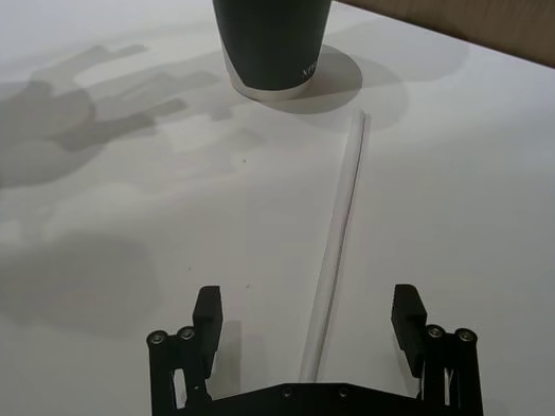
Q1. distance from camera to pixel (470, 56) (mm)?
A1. 339 mm.

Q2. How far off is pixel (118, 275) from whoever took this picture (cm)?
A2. 21.1 cm.

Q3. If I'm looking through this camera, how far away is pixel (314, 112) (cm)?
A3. 29.2 cm.

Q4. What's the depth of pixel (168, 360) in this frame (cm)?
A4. 14.4 cm.

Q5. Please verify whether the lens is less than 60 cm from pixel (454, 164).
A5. Yes.

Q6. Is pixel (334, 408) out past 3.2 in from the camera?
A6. Yes.

